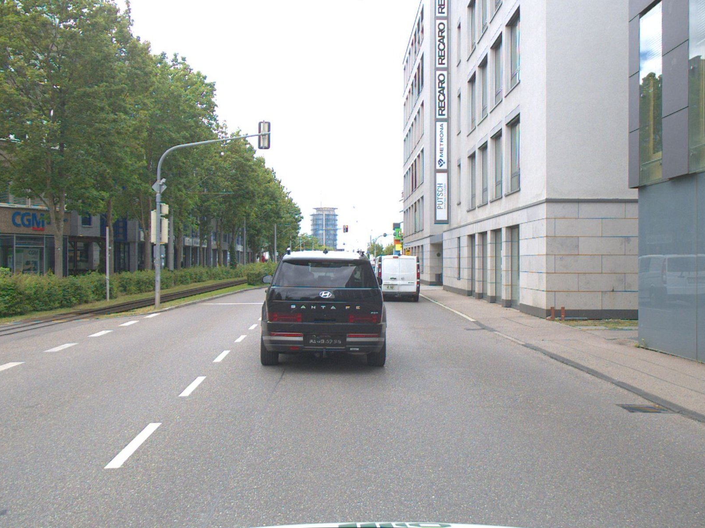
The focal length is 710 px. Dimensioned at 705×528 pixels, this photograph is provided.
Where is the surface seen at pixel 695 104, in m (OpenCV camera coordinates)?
(5.74, -2.55, 11.83)

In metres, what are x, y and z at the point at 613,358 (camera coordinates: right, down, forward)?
(4.46, 1.54, 12.13)

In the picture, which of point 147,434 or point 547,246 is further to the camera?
point 547,246

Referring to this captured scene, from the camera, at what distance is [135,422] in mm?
7069

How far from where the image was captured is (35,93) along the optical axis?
26038 millimetres

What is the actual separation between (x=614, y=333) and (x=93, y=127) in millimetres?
21091

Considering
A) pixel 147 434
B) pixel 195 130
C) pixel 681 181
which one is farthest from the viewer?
pixel 195 130

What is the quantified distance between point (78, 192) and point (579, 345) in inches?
962

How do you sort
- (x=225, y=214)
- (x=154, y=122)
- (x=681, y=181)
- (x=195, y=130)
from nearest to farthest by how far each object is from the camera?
(x=681, y=181) < (x=154, y=122) < (x=195, y=130) < (x=225, y=214)

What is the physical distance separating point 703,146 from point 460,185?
2537 centimetres

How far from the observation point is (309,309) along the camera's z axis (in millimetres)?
9595

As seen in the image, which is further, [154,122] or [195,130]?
[195,130]

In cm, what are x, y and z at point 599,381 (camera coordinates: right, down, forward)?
(350, 158, 1004)

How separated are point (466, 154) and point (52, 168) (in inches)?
727

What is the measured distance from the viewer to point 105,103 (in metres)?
30.5

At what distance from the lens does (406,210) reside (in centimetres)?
6863

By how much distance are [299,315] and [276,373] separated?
3.23ft

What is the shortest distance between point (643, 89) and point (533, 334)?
5.73 m

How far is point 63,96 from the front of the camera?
27502 mm

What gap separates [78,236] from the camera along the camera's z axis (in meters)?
44.9

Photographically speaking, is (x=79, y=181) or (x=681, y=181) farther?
(x=79, y=181)

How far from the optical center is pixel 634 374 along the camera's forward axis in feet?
34.2

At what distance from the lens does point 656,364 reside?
11211 mm
